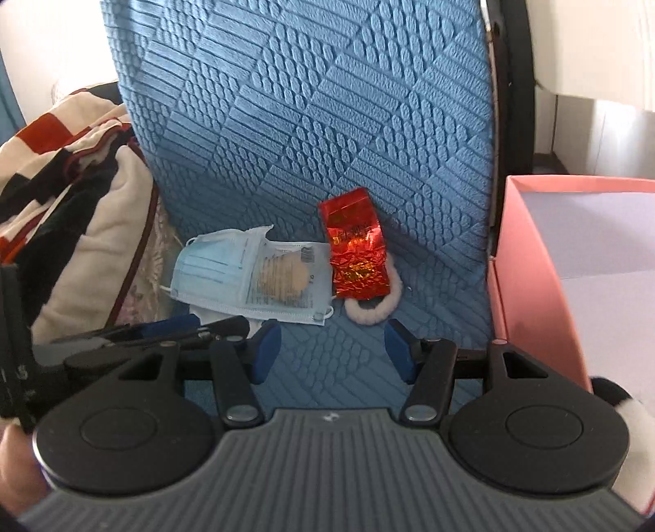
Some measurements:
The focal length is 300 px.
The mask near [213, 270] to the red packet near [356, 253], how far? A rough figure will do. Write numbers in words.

Six inches

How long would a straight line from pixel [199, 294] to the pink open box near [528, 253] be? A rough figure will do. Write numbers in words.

Twelve inches

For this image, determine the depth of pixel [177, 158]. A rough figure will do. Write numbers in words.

Eleven inches

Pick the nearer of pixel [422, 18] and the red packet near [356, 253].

Pixel [422, 18]

